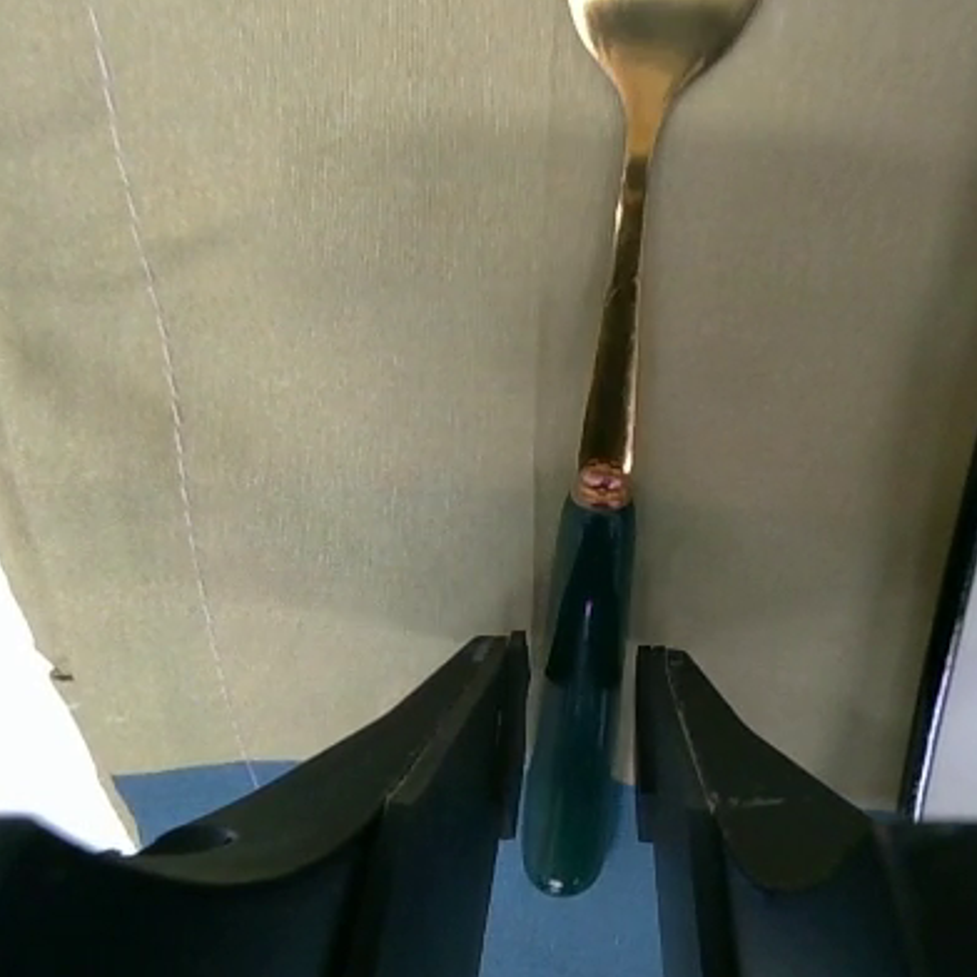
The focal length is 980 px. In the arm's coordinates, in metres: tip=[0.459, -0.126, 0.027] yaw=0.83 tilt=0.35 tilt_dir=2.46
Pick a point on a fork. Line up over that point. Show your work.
Fork: pixel (619, 322)
Where the gripper would land: (573, 660)
Gap right in the image ≈ 0.007 m
Gap up in the image ≈ 0.052 m
Image right, in the arm's axes = (cos(yaw), sin(yaw)) = (cos(0.83), sin(0.83)) = (0.675, 0.738)
Image up, in the arm's axes = (-sin(yaw), cos(yaw)) = (-0.738, 0.675)
Move = gap right * image right + gap up * image up = 0.007 * (0.675, 0.738) + 0.052 * (-0.738, 0.675) = (-0.034, 0.040) m
New position = tip + move = (0.459, -0.126) + (-0.034, 0.040) = (0.425, -0.086) m
Distance to move = sqrt((-0.034)^2 + 0.040^2) = 0.052 m
Lined up before the move (within 0.02 m)? 0.052 >= 0.02, so no
